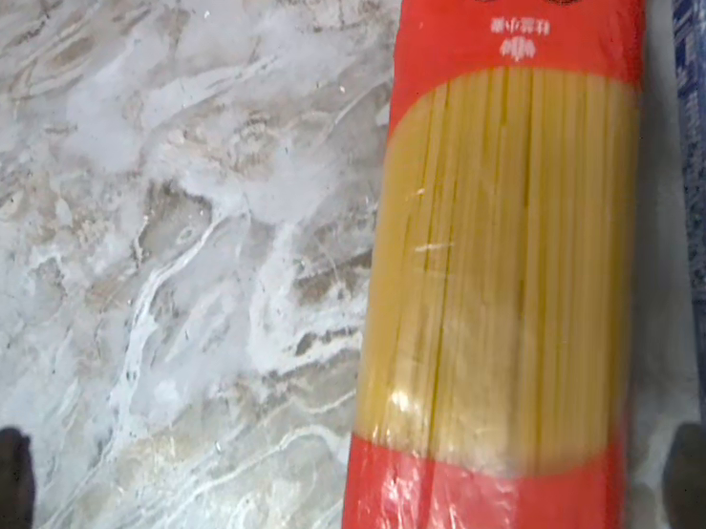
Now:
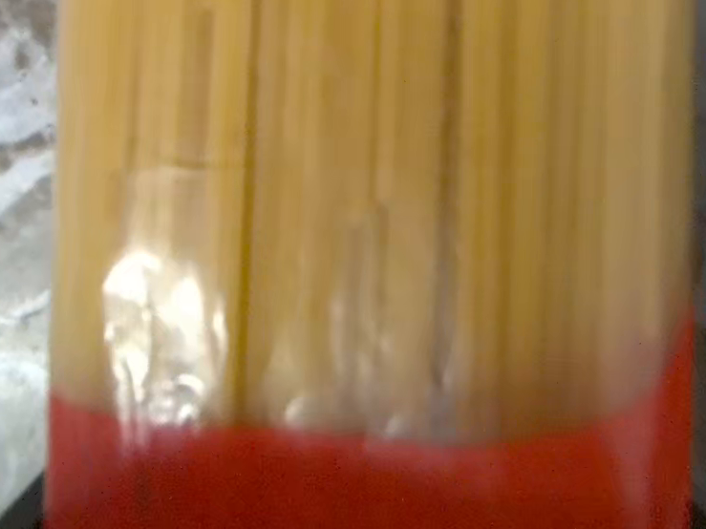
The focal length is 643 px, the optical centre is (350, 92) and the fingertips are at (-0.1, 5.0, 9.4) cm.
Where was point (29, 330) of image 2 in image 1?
[329, 416]
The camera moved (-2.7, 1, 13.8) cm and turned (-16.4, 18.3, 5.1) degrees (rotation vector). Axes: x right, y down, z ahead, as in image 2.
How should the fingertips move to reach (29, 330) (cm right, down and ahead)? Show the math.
Match in image 1: (329, 416)
Lens distortion: small
With the camera's turn undone = (329, 416) rotated by (16.4, -18.3, -5.1) degrees = (146, 229)
Shift in x = 146 - 29 = 117 px
Pixels from centre = 146 - 350 = -204 px
Depth = (focal length * move right - pixels from centre * move ahead) / shift = (643 * (-2.7) - (-204) * 13.8) / 117 = (-1736.1 - (-2815.2)) / 117 = 1079.1 / 117 = 9.2 cm
Right of the camera ~ -4.6 cm
Down from the camera ~ 3.2 cm
From the fingertips = (right, down, depth) - fingertips = (-4.6, 3.2, 9.2) - (-0.1, 5.0, 9.4) = (-4.5, -1.8, -0.2) cm
Would the fingertips close on that exact spot? maybe
